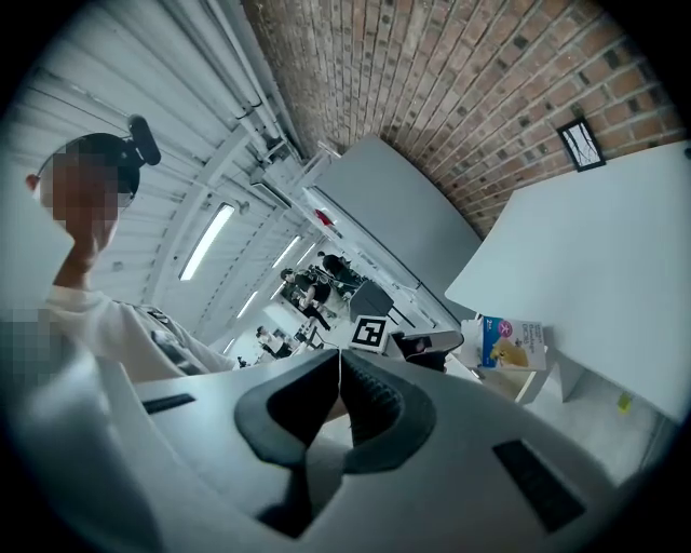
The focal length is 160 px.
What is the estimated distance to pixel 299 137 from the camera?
1.69 meters

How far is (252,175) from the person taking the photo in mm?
1925

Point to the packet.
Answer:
[515,344]

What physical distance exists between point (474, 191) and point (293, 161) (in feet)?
7.46

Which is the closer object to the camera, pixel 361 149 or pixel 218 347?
pixel 361 149

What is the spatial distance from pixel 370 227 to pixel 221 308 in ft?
14.76

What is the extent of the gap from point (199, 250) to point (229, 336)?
3063 mm

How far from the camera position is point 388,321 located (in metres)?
0.27

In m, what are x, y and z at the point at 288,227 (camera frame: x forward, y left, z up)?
(4.045, 1.417, 1.119)

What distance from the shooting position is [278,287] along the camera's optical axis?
3.96 metres

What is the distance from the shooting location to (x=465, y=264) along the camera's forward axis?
0.89 metres

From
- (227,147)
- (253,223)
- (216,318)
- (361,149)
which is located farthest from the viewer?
(216,318)

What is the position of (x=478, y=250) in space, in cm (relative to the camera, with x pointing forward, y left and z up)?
(52.9, -52.7, 8.0)

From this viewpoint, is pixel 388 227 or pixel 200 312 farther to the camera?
pixel 200 312

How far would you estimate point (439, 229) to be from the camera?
2.852 ft

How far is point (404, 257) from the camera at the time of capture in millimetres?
878

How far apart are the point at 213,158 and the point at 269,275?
3.01m

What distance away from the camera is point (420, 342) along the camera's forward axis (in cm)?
24.0
